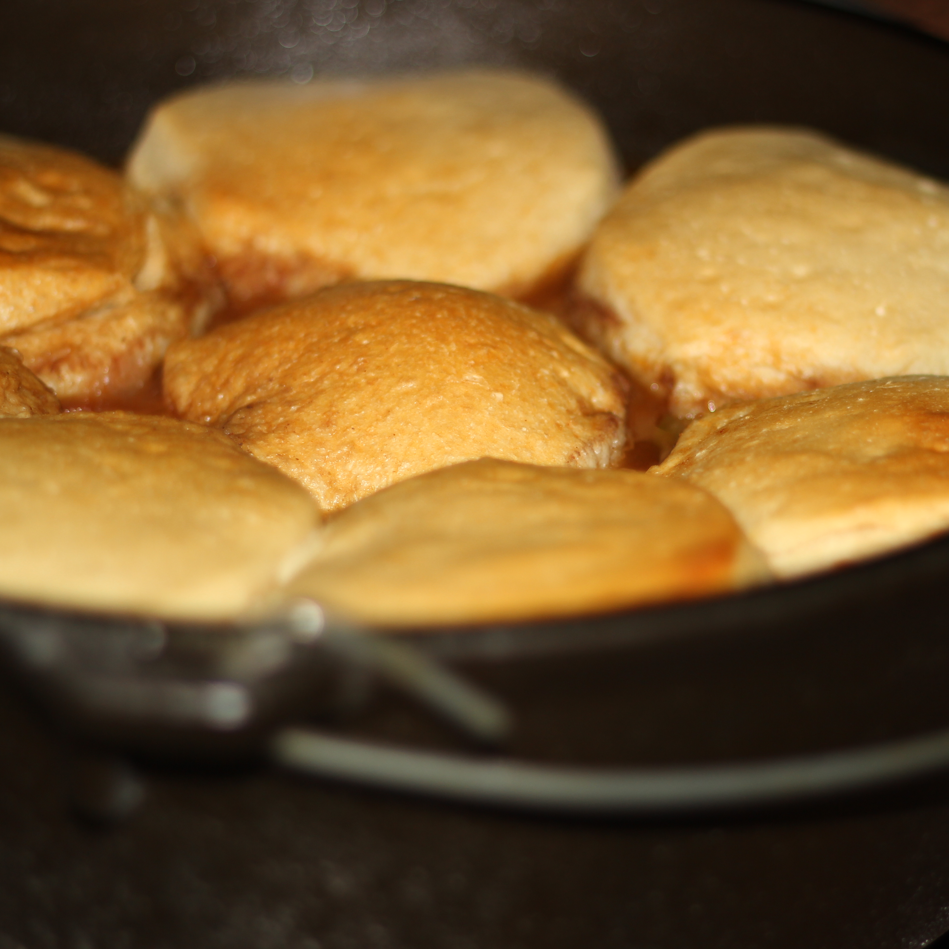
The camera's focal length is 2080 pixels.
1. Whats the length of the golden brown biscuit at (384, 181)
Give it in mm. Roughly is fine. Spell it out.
seventy-eight millimetres
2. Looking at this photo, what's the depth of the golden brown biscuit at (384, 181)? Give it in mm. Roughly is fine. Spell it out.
three hundred thirty-two millimetres
